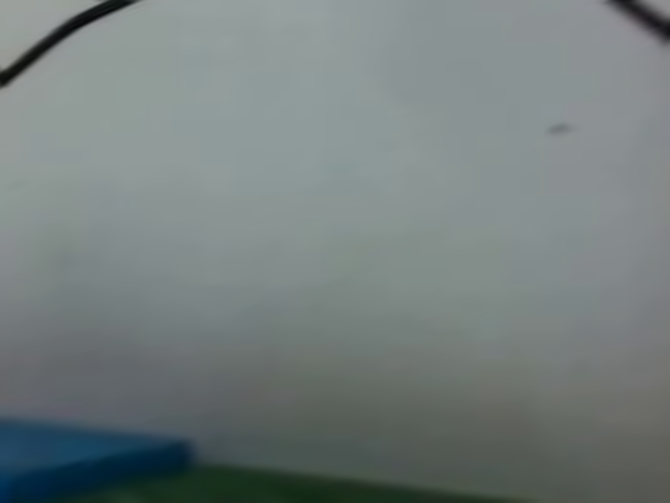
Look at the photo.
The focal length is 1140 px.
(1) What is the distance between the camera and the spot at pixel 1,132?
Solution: 157 mm
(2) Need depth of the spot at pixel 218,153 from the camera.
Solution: 149 mm
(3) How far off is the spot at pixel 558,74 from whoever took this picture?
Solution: 142 mm
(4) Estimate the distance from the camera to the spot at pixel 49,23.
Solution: 157 mm
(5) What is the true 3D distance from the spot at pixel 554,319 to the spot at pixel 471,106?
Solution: 28 mm
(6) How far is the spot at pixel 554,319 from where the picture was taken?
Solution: 138 mm
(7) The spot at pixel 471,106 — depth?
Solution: 143 mm
